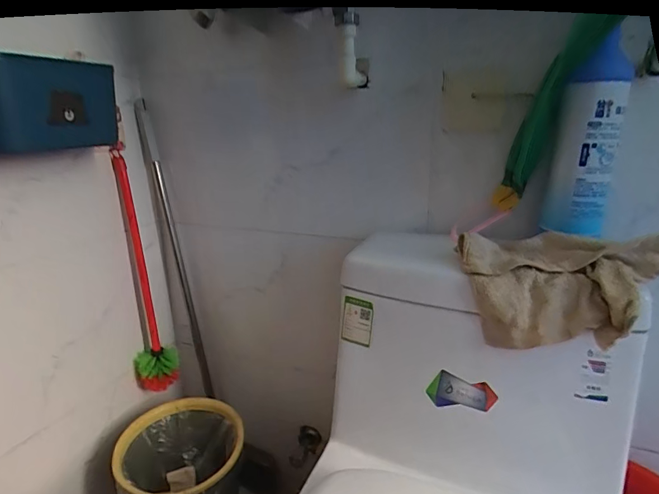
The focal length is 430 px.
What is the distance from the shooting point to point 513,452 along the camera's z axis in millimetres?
536

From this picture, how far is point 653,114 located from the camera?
1.779 ft

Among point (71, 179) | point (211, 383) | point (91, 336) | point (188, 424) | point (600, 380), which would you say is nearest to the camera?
point (600, 380)

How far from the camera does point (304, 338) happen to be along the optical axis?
3.103 feet

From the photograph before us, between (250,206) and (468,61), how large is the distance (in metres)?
0.61

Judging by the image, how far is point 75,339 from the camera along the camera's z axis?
0.78 m

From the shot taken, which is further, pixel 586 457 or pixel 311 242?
pixel 311 242

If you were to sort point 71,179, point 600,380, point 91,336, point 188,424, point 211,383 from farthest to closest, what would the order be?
point 211,383 → point 188,424 → point 91,336 → point 71,179 → point 600,380

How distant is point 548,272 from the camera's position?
0.49 metres

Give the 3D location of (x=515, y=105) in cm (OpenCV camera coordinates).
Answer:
(27.2, -20.8, 62.3)

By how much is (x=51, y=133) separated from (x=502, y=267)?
2.043 feet

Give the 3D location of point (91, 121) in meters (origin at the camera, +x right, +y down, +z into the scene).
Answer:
(-0.372, -0.196, 0.665)

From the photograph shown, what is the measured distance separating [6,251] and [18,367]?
203 millimetres

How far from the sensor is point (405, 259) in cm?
58.7

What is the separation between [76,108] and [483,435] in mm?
743

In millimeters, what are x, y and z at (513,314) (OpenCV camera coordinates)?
(207, 76, 479)

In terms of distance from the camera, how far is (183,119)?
85.8 centimetres

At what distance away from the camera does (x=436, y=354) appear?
0.54 m

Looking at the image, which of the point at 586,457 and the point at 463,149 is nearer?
the point at 586,457

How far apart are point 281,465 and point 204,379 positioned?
272mm

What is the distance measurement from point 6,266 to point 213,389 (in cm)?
51.3

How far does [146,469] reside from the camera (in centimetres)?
87.4
